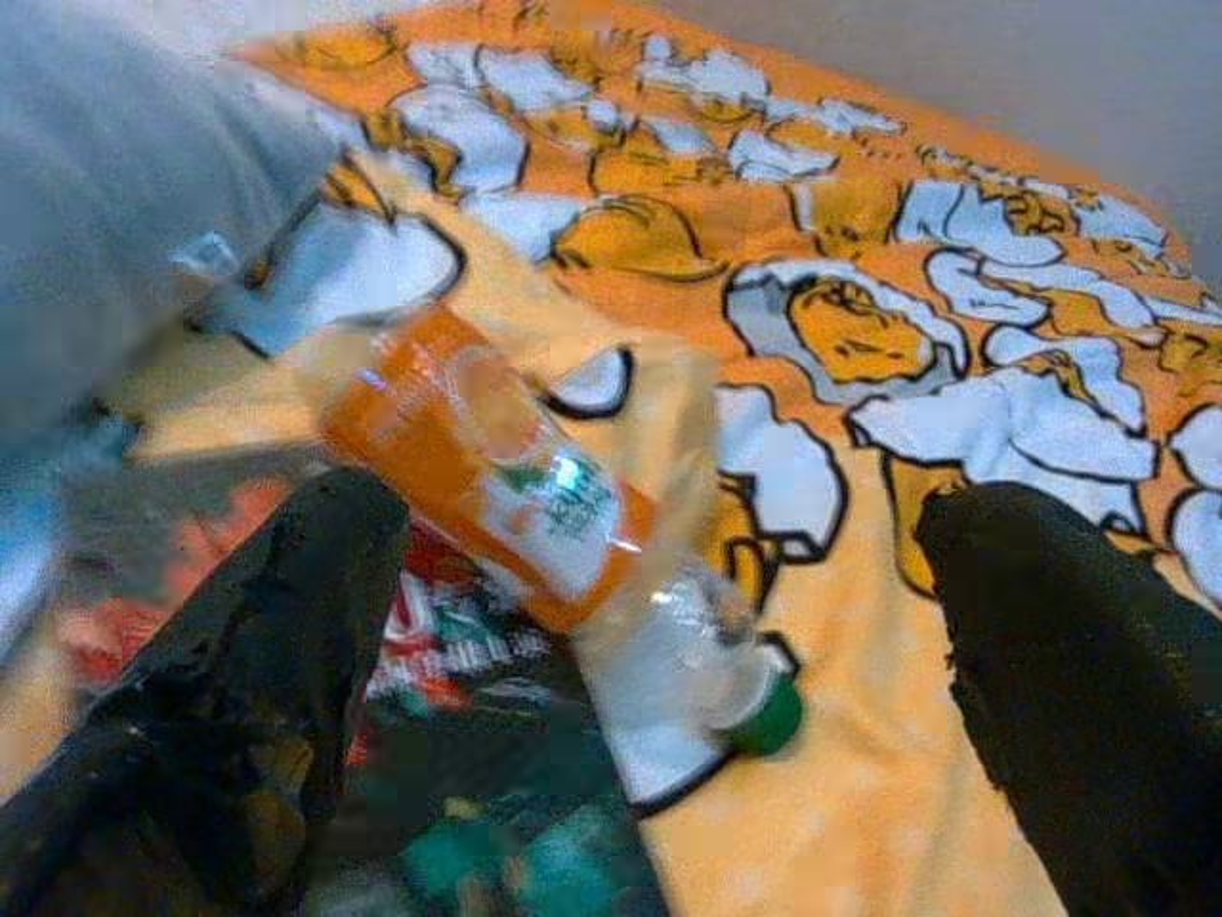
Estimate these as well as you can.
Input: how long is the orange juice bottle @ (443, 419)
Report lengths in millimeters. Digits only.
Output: 92
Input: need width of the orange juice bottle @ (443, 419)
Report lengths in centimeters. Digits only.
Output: 4.4
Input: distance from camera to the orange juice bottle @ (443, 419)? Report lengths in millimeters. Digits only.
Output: 206
